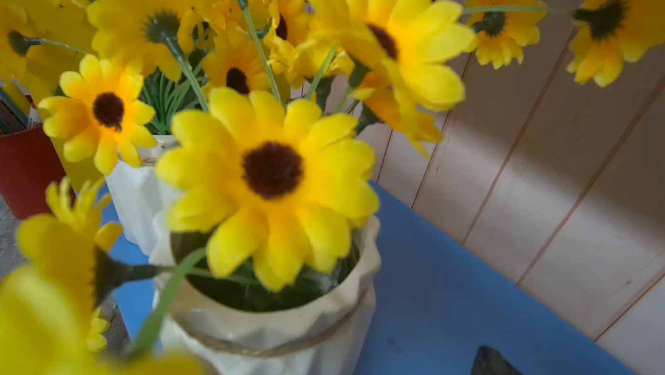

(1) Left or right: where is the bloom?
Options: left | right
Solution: right
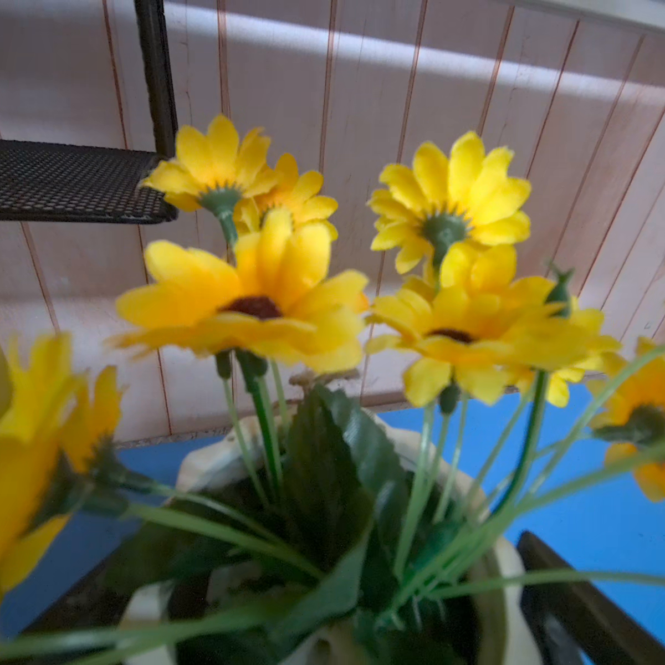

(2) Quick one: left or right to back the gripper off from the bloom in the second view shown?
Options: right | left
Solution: left
